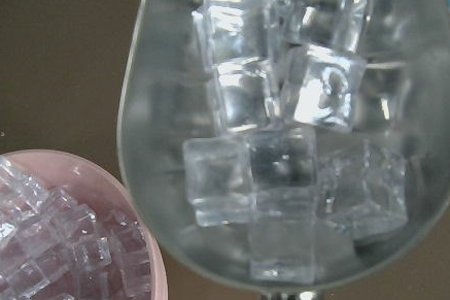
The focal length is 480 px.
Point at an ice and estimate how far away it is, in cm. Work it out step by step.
Pixel: (217, 167)
Opposite edges: (215, 138), (221, 223)
Apparent span = sqrt((221 - 215)^2 + (223 - 138)^2) = 85 px
True span: about 2.5 cm
Distance from the camera = focal length * true span / apparent span = 480 * 2.5 / 85 = 14.1 cm
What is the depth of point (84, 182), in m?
0.315
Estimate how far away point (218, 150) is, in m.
0.135
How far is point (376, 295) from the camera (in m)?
0.335
